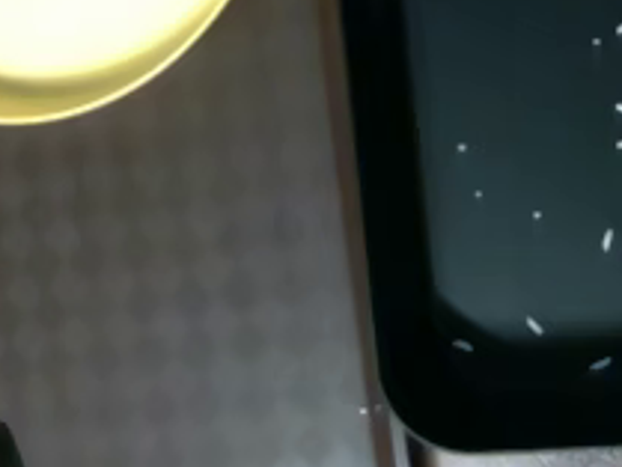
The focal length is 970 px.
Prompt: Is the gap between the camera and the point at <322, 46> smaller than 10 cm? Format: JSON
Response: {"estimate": false}

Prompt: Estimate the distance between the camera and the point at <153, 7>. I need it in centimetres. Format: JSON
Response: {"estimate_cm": 32.6}

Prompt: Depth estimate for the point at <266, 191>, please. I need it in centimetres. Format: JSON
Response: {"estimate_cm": 32.1}

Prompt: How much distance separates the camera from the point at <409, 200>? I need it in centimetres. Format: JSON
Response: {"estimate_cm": 30.1}

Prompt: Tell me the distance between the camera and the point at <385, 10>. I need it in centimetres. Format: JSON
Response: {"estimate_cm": 29.6}

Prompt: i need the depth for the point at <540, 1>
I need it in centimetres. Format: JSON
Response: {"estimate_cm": 28.5}

